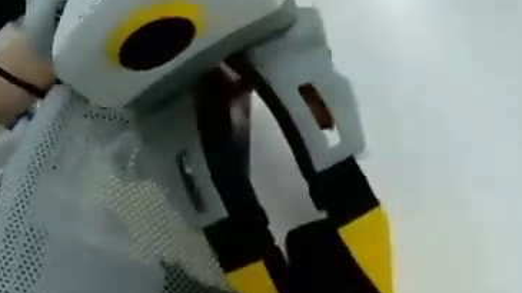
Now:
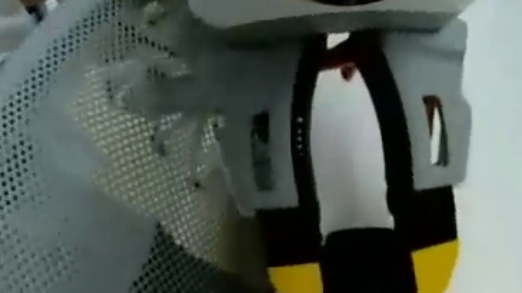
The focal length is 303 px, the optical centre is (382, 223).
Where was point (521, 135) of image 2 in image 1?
[484, 83]
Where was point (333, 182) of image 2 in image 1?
[298, 181]
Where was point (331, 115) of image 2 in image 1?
hidden
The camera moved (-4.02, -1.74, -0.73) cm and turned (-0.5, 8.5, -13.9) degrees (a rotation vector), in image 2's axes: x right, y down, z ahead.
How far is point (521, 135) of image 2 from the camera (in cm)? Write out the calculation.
In image 1: (484, 83)
Lens distortion: too large to triangulate
Estimated depth ≈ 21.0 cm
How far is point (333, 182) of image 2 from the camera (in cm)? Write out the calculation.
In image 1: (298, 181)
Lens distortion: small
Corrected for the turn = (298, 181) rotated by (0.5, -8.5, 13.9) degrees = (261, 150)
Disparity in x = 261 − 333 = -72 px
Pixels from centre = 261 − 382 = -121 px
Depth = (focal length × move right − pixels from centre × move ahead) / disparity = (303 × (-4.02) − (-121) × (-0.73)) / (-72) = (-1218.06 − 88.33) / (-72) = -1306.39 / (-72) = 18.1 cm
